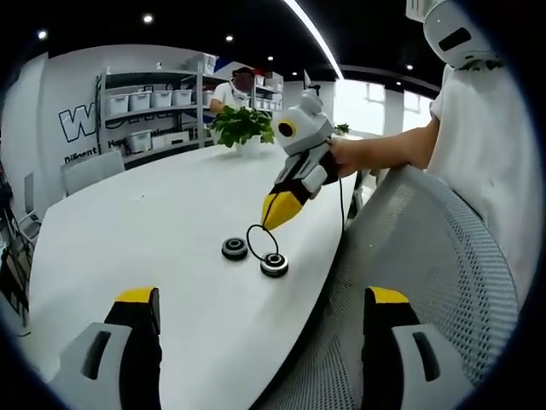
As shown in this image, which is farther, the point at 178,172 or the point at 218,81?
the point at 218,81

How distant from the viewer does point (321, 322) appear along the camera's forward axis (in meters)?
0.190

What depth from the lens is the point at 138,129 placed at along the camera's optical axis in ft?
6.294

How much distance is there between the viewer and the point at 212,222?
387mm

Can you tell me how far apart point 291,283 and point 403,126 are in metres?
5.681

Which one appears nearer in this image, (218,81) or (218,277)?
(218,277)

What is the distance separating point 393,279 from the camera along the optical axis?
0.155 meters

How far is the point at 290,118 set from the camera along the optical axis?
217mm

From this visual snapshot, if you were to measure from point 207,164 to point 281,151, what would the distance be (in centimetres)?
52.1

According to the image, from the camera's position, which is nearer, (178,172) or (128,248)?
(128,248)

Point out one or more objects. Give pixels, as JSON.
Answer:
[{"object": "ring", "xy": [249, 233]}]

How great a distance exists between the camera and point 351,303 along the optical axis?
18.7 cm

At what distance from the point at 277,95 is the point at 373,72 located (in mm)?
2835

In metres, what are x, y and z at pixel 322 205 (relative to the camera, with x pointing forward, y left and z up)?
(0.469, -0.143, 0.008)

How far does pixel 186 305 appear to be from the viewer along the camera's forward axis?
0.201 metres

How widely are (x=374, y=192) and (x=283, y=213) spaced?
25.8cm

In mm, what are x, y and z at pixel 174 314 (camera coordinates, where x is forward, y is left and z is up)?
(184, 125, -140)

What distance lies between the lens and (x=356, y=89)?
4.007 m
